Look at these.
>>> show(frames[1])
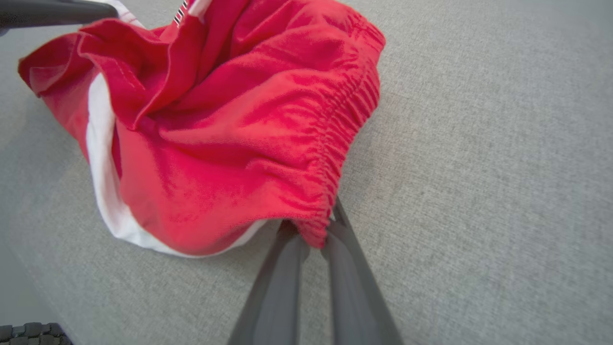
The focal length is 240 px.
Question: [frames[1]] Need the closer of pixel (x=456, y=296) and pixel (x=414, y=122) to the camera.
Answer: Pixel (x=456, y=296)

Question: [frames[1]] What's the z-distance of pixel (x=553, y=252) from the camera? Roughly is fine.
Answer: Roughly 98 mm

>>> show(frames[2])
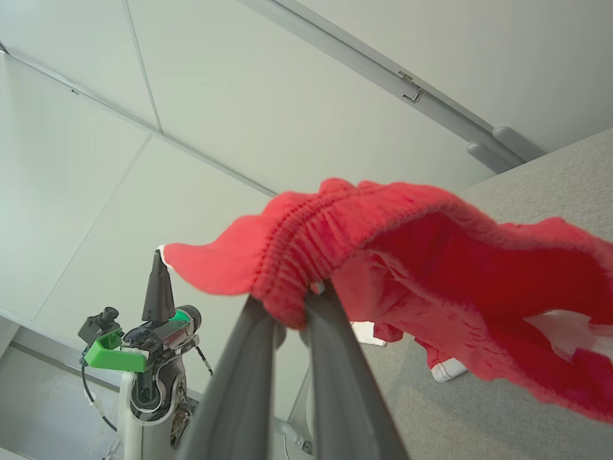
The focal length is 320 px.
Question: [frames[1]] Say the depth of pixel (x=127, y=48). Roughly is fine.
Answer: Roughly 120 mm

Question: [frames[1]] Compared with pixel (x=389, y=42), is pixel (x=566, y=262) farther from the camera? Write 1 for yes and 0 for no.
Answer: 0

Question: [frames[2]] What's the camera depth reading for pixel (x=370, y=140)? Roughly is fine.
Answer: Roughly 870 mm

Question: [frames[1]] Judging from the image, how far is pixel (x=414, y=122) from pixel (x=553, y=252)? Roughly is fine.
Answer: Roughly 87 mm

